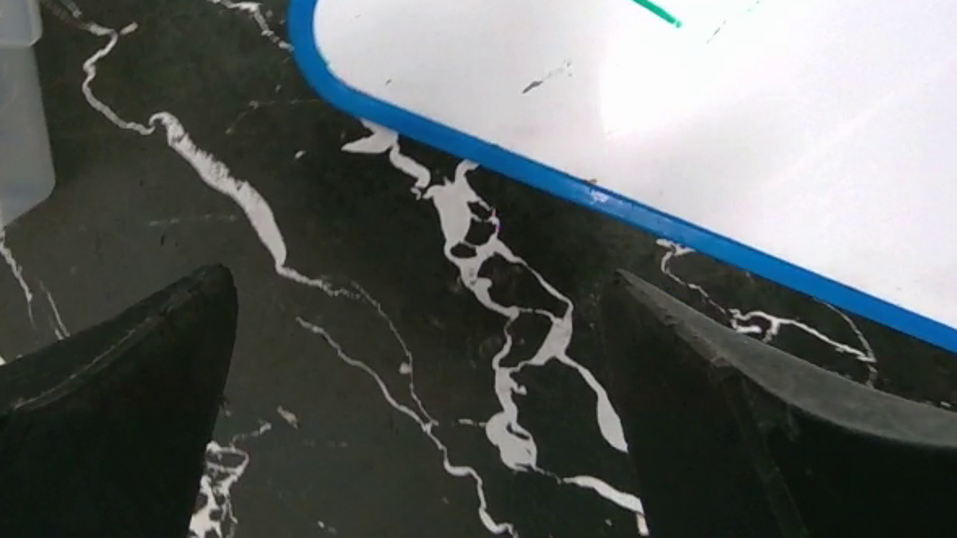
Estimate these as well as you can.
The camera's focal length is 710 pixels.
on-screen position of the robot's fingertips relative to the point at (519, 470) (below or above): above
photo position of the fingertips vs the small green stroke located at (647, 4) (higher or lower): lower
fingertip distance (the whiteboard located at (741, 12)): 9.4 cm
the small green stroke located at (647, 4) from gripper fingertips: 8.0 cm
